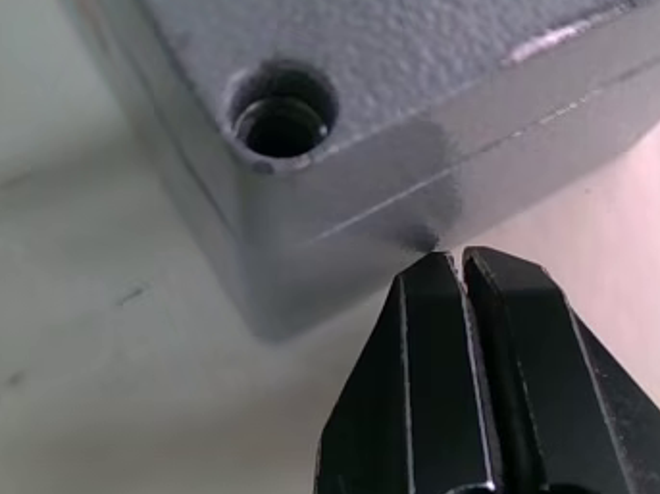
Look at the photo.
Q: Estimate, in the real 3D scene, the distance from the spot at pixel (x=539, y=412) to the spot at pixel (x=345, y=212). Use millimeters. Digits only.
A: 26
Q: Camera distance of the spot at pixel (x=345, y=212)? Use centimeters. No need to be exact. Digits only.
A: 7
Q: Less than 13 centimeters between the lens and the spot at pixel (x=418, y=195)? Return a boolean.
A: True
